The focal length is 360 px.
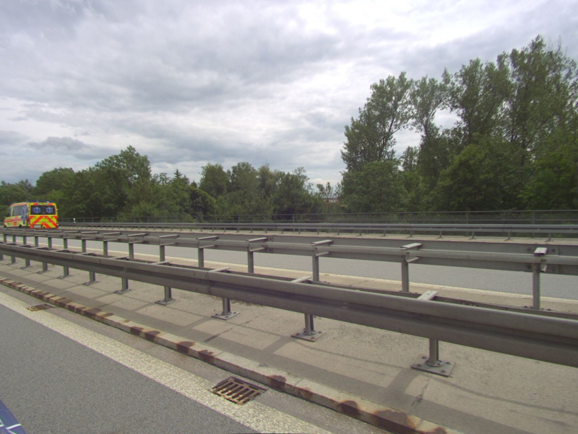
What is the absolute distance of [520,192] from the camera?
35118 mm

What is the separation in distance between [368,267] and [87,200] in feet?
220

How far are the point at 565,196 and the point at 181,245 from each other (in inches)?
1322

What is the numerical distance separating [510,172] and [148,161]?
66.3 meters

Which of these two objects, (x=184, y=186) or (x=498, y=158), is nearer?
(x=498, y=158)

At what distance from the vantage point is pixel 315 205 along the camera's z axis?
7407 centimetres

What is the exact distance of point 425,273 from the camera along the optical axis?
272 inches

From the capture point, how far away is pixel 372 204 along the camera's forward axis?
3572 centimetres

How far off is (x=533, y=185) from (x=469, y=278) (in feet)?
111

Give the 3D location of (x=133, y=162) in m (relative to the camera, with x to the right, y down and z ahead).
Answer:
(-33.08, -11.30, 75.11)

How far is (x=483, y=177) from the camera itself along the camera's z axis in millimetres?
33035

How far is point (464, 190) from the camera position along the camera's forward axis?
34.1 m

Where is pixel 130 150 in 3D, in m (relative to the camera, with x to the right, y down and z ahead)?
(-33.28, -13.55, 74.12)

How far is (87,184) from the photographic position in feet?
208

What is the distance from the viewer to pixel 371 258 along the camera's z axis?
5256 mm

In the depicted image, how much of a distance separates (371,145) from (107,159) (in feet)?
155

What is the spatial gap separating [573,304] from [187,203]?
2600 inches

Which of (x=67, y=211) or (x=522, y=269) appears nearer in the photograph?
(x=522, y=269)

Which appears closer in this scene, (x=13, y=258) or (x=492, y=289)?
(x=492, y=289)

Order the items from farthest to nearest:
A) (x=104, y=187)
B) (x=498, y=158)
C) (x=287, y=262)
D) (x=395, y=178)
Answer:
(x=104, y=187), (x=395, y=178), (x=498, y=158), (x=287, y=262)

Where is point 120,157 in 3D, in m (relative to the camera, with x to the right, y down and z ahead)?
(-32.32, -11.12, 67.47)

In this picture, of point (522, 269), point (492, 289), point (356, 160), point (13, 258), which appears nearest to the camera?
point (522, 269)

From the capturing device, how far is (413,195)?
120ft
